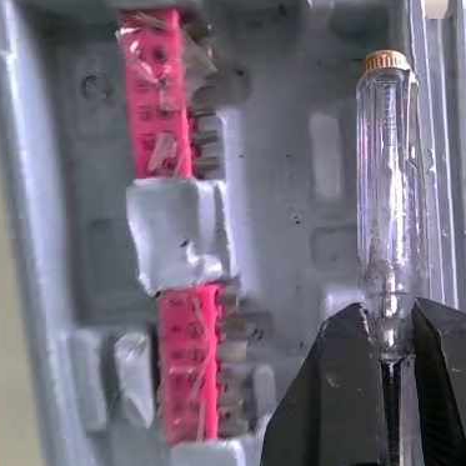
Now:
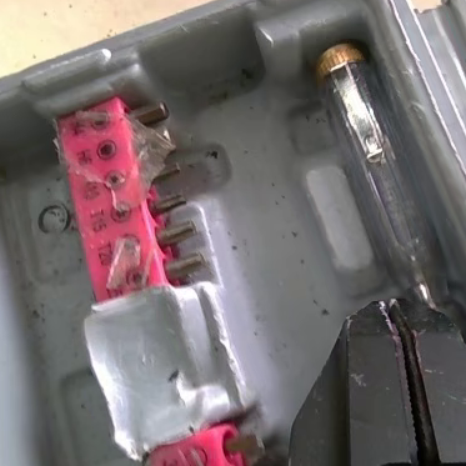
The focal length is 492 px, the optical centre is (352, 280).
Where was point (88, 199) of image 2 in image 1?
[138, 92]
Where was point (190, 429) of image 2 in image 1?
[192, 282]
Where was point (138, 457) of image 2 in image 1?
[152, 293]
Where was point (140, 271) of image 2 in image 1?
[173, 162]
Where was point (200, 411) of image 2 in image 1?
[201, 272]
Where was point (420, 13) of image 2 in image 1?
[428, 19]
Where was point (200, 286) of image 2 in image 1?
[216, 184]
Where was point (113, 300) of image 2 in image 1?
[149, 178]
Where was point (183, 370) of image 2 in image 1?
[192, 240]
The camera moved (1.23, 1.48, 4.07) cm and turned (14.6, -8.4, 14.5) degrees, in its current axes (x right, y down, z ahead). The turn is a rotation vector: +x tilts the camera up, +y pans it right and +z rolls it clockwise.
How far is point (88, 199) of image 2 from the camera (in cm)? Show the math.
Same point in image 1: (138, 92)
Lens distortion: small
Corrected for the turn = (138, 92) rotated by (-14.6, 8.4, -14.5) degrees = (206, 275)
Disparity in x = 206 - 88 = 118 px
Pixels from centre = 206 - 352 = -146 px
Depth = (focal length * move right - pixels from centre * move ahead) / disparity = (492 * 1.23 - (-146) * 4.07) / 118 = (605.16 - (-594.22)) / 118 = 1199.38 / 118 = 10.2 cm
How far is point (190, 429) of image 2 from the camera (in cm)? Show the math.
Same point in image 1: (192, 282)
Lens distortion: small
Corrected for the turn = (192, 282) rotated by (-14.6, 8.4, -14.5) degrees = (285, 439)
Disparity in x = 285 - 190 = 95 px
Pixels from centre = 285 - 352 = -67 px
Depth = (focal length * move right - pixels from centre * move ahead) / disparity = (492 * 1.23 - (-67) * 4.07) / 95 = (605.16 - (-272.69)) / 95 = 877.85 / 95 = 9.2 cm
